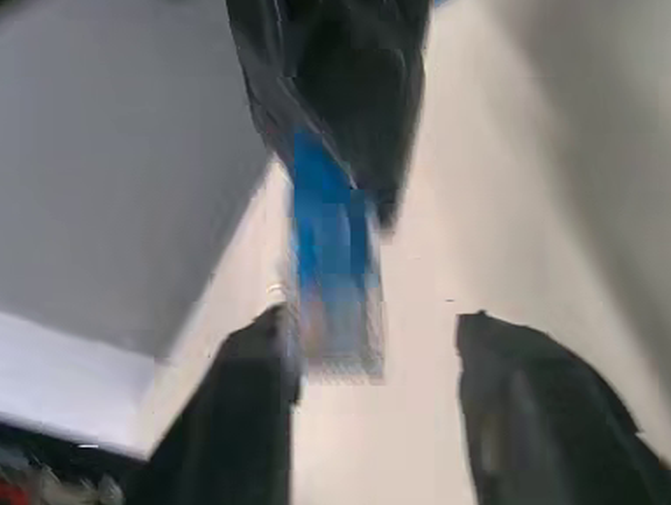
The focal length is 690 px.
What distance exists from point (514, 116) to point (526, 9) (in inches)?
1.85

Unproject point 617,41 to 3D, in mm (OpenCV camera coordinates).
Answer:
(84, -63, 209)

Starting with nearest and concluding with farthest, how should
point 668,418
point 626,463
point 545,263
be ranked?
point 626,463 → point 668,418 → point 545,263

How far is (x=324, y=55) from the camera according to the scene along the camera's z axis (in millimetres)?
84

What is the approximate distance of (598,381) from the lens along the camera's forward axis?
7.8cm

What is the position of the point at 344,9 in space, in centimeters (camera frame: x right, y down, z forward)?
(0.1, -2.9, 8.4)

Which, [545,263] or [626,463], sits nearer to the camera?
[626,463]

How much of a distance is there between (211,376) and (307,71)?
0.039 metres

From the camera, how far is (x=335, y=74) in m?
0.083

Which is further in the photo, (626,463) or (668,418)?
(668,418)

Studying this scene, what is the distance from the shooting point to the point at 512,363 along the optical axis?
82 mm

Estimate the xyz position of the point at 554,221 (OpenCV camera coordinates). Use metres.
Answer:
(0.064, -0.009, 0.204)

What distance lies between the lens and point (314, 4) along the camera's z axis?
85 mm

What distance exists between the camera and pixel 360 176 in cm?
8.3

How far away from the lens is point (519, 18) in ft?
0.879

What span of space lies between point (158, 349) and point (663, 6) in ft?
2.010

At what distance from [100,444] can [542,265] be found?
8.11 inches

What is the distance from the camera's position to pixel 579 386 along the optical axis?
3.02 inches

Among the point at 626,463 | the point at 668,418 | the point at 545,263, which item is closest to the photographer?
the point at 626,463

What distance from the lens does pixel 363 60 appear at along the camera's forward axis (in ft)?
0.274

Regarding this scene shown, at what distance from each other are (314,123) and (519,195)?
15.5 centimetres
